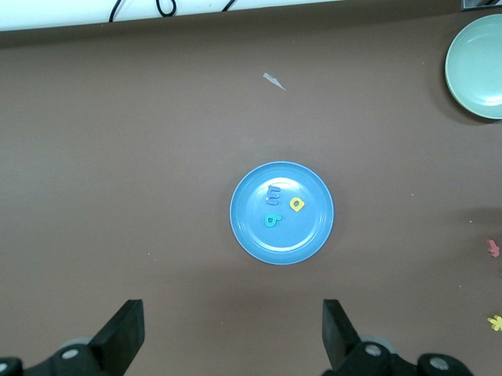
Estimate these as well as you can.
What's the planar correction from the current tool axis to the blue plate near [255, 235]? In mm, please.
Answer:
It's 13mm right and 62mm down.
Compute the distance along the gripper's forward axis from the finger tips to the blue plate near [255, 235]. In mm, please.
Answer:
It's 430mm.
